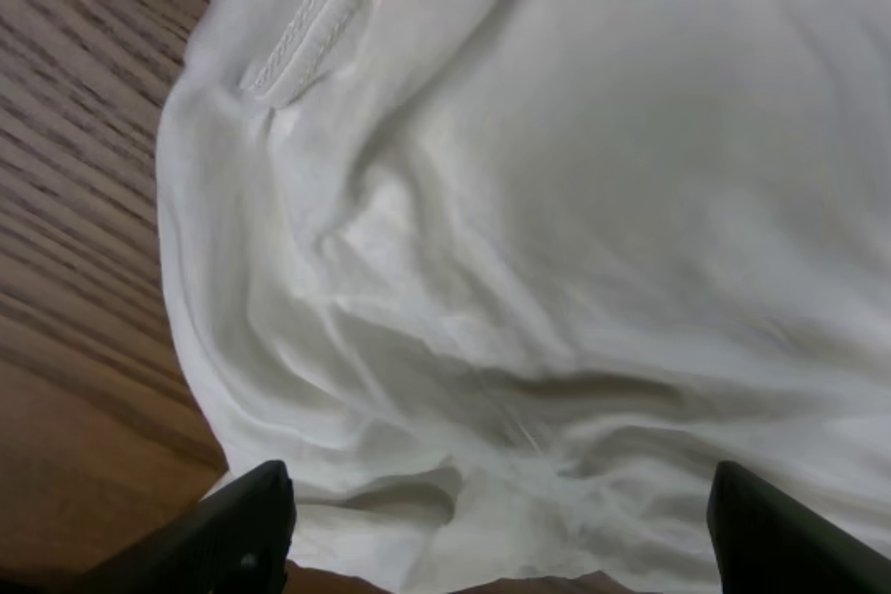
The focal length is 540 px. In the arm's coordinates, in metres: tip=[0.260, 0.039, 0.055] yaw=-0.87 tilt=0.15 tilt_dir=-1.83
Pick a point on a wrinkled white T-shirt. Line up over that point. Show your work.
Wrinkled white T-shirt: pixel (598, 245)
Where the gripper would land: (482, 281)
Gap right in the picture ≈ 0.033 m
Gap up in the picture ≈ 0.009 m
Picture right, in the arm's axes = (cos(yaw), sin(yaw)) = (cos(-0.87), sin(-0.87)) = (0.645, -0.764)
Picture up, in the arm's axes = (-sin(yaw), cos(yaw)) = (0.764, 0.645)
Move = gap right × picture right + gap up × picture up = 0.033 × (0.645, -0.764) + 0.009 × (0.764, 0.645) = (0.028, -0.019) m
New position = tip + move = (0.260, 0.039) + (0.028, -0.019) = (0.288, 0.020) m
Distance to move = √(0.028² + (-0.019)²) = 0.034 m
Lined up before the move (within 0.02 m)? 0.034 ≥ 0.02, so no
